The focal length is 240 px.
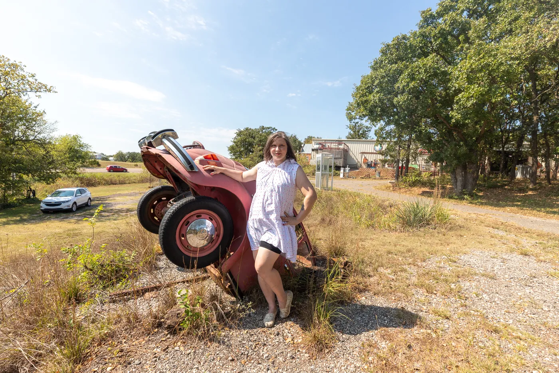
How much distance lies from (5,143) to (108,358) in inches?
794

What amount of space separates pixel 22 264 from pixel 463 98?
14133mm

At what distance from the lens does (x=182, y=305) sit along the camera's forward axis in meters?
2.25

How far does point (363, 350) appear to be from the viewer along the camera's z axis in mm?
2090

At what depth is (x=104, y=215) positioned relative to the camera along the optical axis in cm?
1223

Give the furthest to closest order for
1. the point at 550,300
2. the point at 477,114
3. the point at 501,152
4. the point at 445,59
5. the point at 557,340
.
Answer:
the point at 501,152, the point at 445,59, the point at 477,114, the point at 550,300, the point at 557,340

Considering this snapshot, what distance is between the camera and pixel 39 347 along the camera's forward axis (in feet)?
6.30

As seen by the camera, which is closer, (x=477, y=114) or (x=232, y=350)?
(x=232, y=350)

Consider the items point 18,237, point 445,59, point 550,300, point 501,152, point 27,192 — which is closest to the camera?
point 550,300

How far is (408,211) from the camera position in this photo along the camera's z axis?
639 centimetres

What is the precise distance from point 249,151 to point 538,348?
29.3m

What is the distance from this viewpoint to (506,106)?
12.6 m

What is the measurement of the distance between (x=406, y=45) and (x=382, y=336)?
52.8 ft

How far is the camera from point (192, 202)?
221 centimetres

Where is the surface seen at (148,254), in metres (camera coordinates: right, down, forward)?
(-2.03, 1.04, 3.77)

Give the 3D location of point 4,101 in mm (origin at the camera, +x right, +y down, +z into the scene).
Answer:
(-16564, -5124, 14672)

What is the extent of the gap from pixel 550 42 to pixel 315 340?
13864mm

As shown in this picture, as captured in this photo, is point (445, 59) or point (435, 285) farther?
point (445, 59)

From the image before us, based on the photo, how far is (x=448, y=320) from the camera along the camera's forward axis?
2.52 metres

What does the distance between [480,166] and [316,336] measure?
27.2 meters

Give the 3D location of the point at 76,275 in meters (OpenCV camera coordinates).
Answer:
(-2.42, 1.06, 2.91)

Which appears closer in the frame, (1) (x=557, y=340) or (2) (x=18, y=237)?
(1) (x=557, y=340)

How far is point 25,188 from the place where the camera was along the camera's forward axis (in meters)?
16.9
